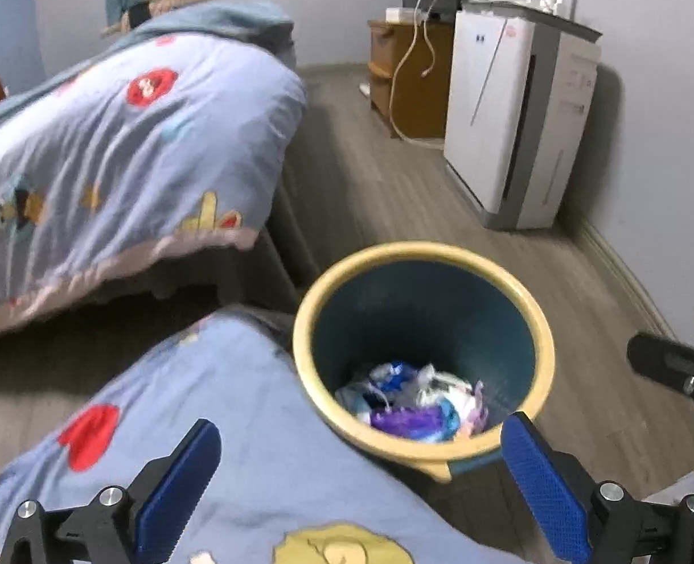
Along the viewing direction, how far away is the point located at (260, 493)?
Roughly 248mm.
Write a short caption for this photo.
Robot gripper near a bedroom trash bin
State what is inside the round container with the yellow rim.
Crumpled blue, purple and white wrappers or plastic scraps are in the bottom of the container.
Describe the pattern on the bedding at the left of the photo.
It is pale blue with scattered red, yellow and other colorful cartoon-like prints.
